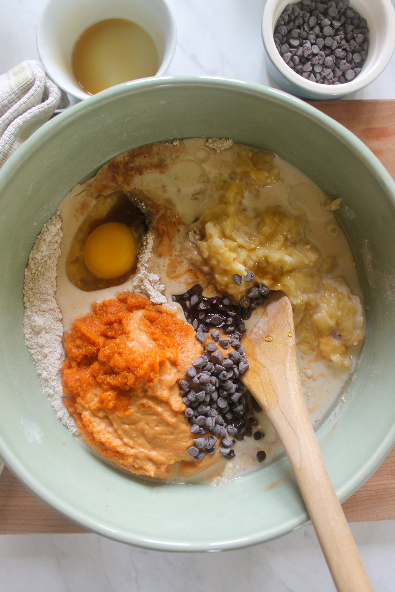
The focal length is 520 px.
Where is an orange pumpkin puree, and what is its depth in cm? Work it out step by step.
Position in the image: (132, 385)
Opposite edges: (111, 298), (159, 478)
Size in pixels = sqrt((159 - 111)**2 + (478 - 298)**2) = 186 px
Real size ~ 11.4 cm
Depth = focal length * real size / size in pixels = 520 * 11.4 / 186 = 31.9 cm
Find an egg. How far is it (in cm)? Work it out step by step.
Position in the image: (110, 250)
Opposite edges: (98, 277), (122, 223)
Size in pixels = sqrt((122 - 98)**2 + (277 - 223)**2) = 59 px
Real size ~ 3.9 cm
Depth = focal length * real size / size in pixels = 520 * 3.9 / 59 = 34.4 cm
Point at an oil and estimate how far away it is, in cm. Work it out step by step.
Position in the image: (113, 54)
Opposite edges: (72, 67), (154, 42)
Size in pixels = sqrt((154 - 72)**2 + (67 - 42)**2) = 86 px
Real size ~ 5.8 cm
Depth = focal length * real size / size in pixels = 520 * 5.8 / 86 = 35.1 cm
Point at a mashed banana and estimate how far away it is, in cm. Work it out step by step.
Position in the image: (279, 263)
Opposite edges: (217, 185), (350, 366)
Size in pixels = sqrt((350 - 217)**2 + (366 - 185)**2) = 225 px
Real size ~ 14.5 cm
Depth = focal length * real size / size in pixels = 520 * 14.5 / 225 = 33.5 cm
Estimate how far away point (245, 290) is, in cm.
33.2
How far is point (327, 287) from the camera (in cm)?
34.4
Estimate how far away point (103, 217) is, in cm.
35.2
